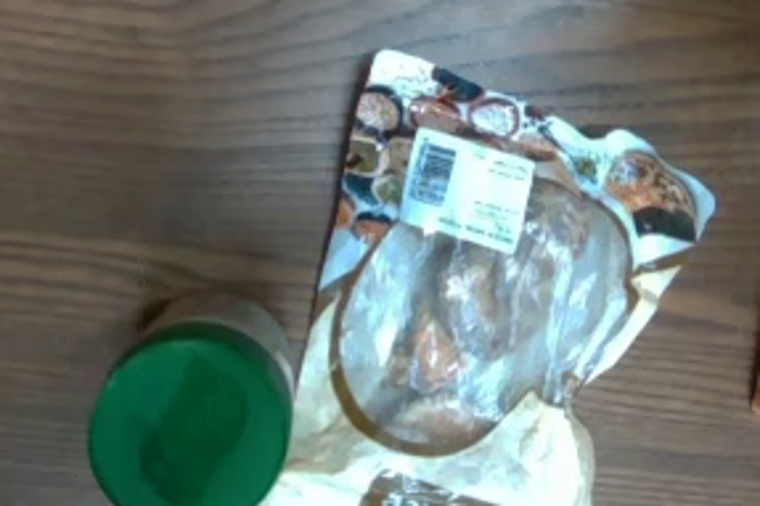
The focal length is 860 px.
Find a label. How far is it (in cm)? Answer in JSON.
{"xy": [472, 181], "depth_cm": 34.0}
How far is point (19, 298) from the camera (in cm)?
35.4
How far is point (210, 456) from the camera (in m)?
0.280
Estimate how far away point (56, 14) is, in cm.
35.1
